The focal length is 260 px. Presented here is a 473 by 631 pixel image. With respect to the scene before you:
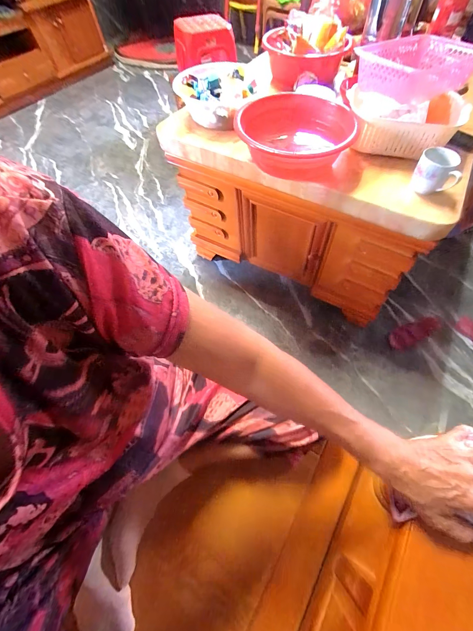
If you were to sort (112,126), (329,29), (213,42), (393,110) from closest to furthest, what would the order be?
(393,110)
(329,29)
(213,42)
(112,126)

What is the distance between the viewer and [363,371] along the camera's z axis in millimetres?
1031

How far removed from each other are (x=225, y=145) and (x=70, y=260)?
0.790 meters

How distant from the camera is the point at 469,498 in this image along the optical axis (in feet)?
0.809

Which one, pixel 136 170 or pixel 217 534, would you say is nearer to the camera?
pixel 217 534

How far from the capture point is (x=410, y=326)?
1032 mm

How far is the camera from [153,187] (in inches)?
68.10

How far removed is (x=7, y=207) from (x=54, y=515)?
0.888ft

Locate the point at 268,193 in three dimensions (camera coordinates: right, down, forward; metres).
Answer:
(0.102, -0.371, 0.783)

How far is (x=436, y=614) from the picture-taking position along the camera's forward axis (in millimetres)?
260

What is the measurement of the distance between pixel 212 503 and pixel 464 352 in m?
1.115

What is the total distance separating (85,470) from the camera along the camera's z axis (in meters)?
0.277

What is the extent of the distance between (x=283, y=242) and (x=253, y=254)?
16.0 centimetres

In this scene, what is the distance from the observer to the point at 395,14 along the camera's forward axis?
0.906m

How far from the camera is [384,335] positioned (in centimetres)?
101.6

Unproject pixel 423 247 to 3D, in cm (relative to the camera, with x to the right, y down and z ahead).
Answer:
(50.2, -18.3, 65.9)

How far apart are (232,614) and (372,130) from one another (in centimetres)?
106.0

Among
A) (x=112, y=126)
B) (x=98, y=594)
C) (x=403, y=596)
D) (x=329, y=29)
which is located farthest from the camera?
(x=112, y=126)

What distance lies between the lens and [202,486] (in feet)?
1.700

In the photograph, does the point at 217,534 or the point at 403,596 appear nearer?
the point at 403,596

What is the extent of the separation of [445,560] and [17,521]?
0.413 metres

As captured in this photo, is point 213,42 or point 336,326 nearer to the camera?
point 336,326

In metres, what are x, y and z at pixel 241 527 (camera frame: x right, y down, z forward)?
(0.013, 0.375, 0.476)
